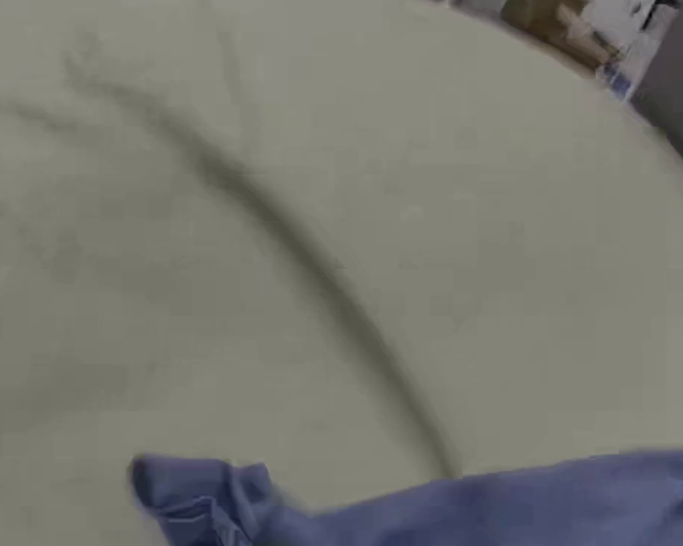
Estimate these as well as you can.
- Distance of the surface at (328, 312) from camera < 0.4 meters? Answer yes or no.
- yes
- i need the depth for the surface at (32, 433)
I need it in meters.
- approx. 0.112 meters
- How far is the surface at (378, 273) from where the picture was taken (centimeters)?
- approx. 21.0 centimeters
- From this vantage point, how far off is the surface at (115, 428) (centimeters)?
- approx. 12.4 centimeters
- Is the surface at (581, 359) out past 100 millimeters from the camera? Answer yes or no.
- yes
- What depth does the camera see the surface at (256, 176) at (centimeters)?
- approx. 23.2 centimeters
